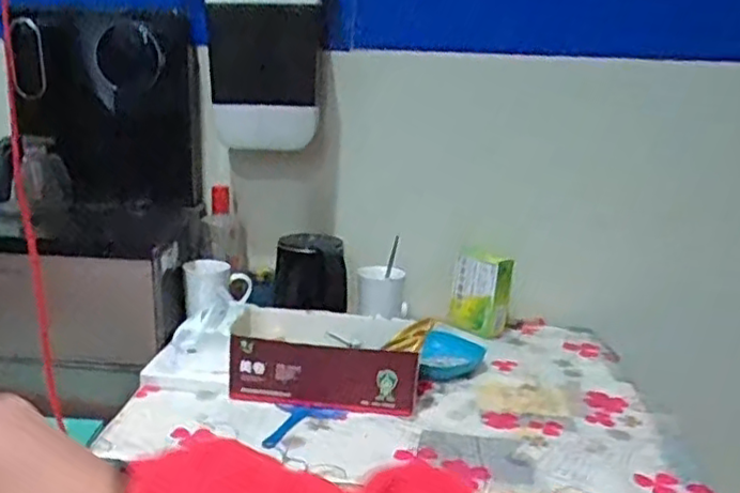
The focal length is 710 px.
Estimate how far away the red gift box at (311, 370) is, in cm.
100.6
